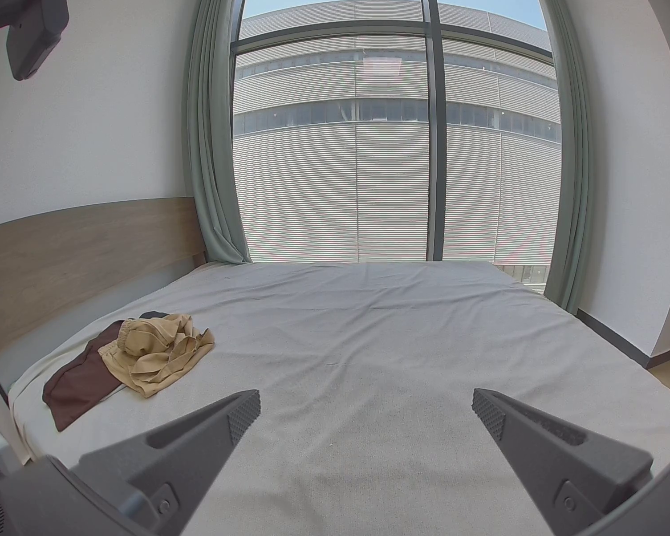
The spot at (181, 338) is it farther from camera than the spot at (382, 482)?
Answer: Yes.
Between the spot at (382, 482) and the spot at (387, 80), how far is it?
Answer: 190.0cm.
how far between the spot at (185, 307) and the spot at (355, 174)
Answer: 122.1cm.
In terms of distance from the camera, does the spot at (387, 80) exceed the spot at (185, 307)?
Answer: Yes.
What's the range from the camera to the spot at (457, 425)?
Answer: 31.0cm.
the camera and the spot at (480, 204) less than 87cm apart?
Answer: No.
